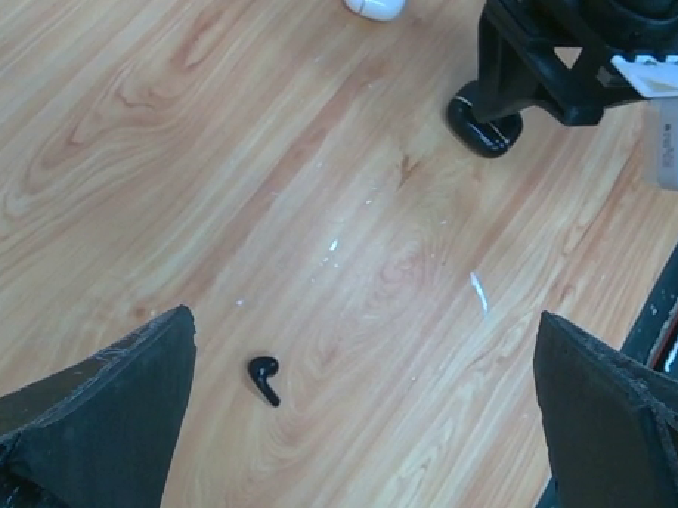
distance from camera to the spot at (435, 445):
41 centimeters
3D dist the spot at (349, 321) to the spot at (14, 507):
34 centimeters
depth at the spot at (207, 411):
38 centimeters
